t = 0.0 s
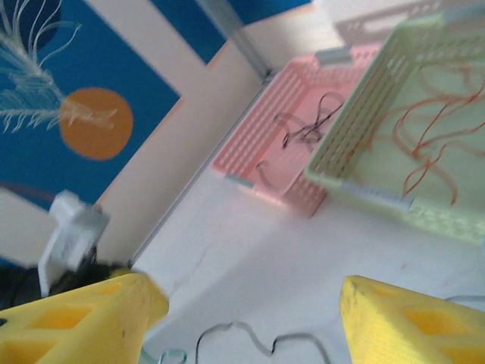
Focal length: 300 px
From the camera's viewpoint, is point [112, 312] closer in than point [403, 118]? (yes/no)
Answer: yes
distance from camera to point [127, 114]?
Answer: 70.8 centimetres
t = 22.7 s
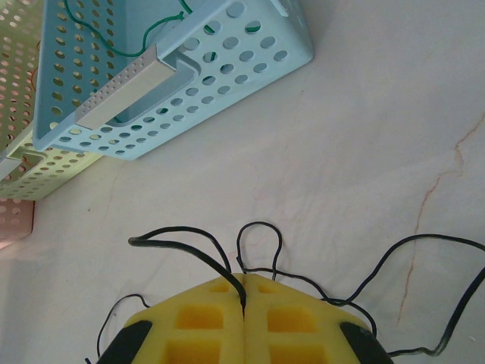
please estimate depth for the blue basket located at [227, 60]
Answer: 17.1 centimetres
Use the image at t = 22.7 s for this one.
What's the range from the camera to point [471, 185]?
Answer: 13.1 centimetres
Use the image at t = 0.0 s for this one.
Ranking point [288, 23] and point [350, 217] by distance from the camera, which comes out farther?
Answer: point [288, 23]
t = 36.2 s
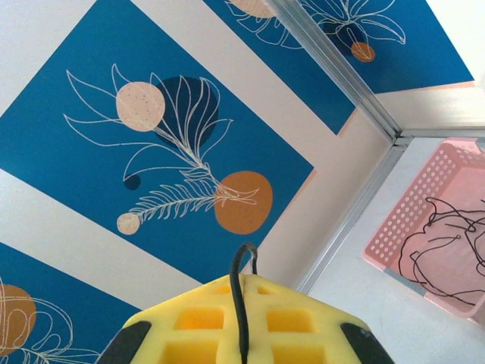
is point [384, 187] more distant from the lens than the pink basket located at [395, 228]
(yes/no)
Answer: yes
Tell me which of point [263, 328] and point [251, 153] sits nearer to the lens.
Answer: point [263, 328]
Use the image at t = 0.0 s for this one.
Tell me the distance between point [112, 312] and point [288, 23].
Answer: 74.0 centimetres
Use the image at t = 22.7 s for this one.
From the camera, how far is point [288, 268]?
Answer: 17.4 centimetres
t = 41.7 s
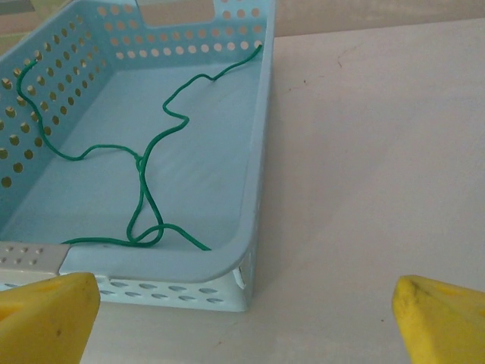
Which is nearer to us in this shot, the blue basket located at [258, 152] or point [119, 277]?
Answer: point [119, 277]
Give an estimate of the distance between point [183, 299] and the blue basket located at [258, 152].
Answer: 8.4 centimetres
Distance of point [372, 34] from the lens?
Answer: 34.6 centimetres
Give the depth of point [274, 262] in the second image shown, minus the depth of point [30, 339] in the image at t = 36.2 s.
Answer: -44.5 centimetres
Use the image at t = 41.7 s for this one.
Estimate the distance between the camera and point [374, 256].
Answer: 17.4 centimetres
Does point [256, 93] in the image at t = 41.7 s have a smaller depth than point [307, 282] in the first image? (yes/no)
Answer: yes
